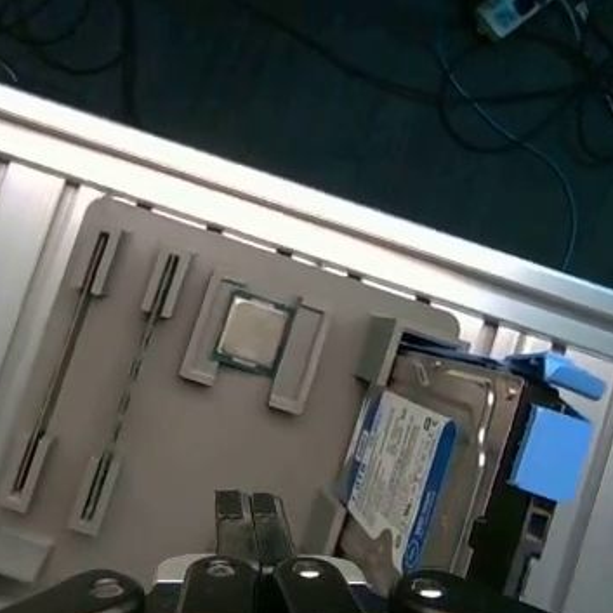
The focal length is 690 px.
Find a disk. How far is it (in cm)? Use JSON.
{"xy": [421, 471], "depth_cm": 26.2}
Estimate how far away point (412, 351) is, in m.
0.318
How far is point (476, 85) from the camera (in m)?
1.218
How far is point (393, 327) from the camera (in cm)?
32.7
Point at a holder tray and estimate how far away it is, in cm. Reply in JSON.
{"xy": [160, 431], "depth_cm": 35.5}
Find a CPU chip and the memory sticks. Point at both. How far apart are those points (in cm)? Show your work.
CPU chip: pixel (247, 330), depth ≈ 35.0 cm
Memory sticks: pixel (59, 370), depth ≈ 34.6 cm
Offset across the image ≈ 9.7 cm
Depth offset = 35.0 − 34.6 = 0.4 cm
Straight-line distance = √(offset across the image² + depth offset²) = √(9.7² + 0.4²) = 9.7 cm
